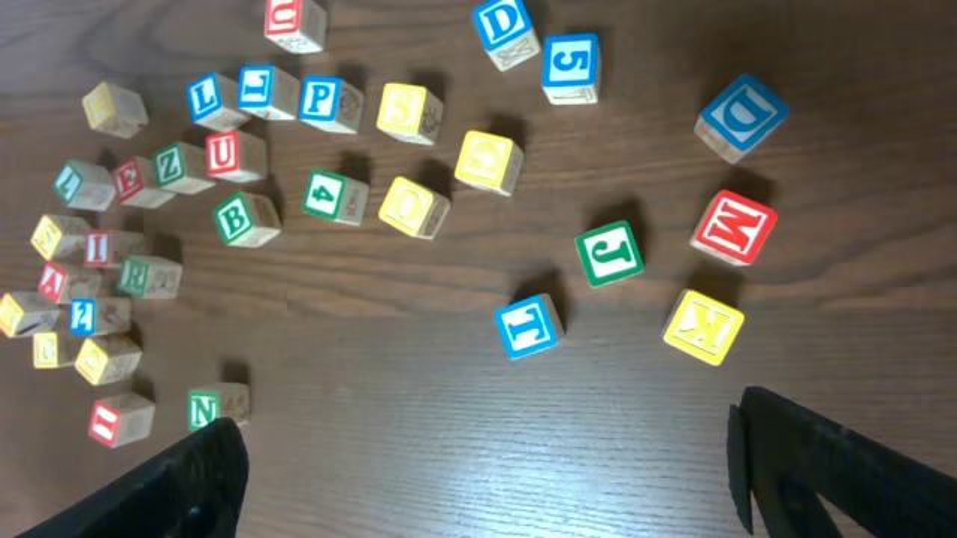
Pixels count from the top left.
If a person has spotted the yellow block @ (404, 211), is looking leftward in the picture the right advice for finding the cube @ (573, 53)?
No
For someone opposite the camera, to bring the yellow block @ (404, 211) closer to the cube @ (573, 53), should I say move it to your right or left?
Left
